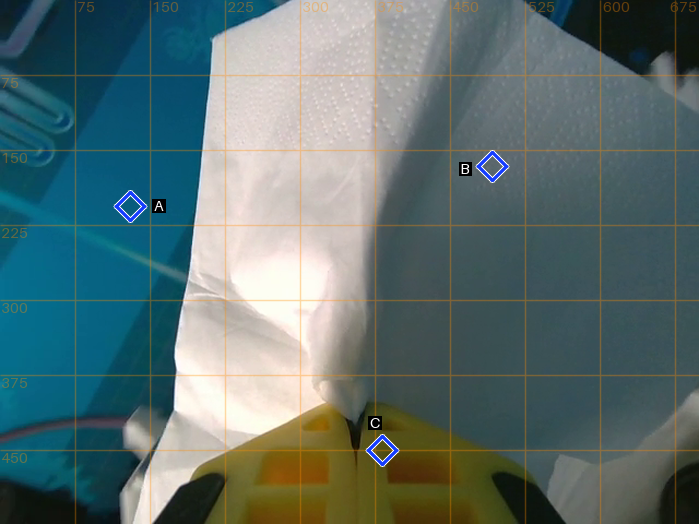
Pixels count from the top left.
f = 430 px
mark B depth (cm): 11.8
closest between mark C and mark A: mark C
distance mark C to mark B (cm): 8.2
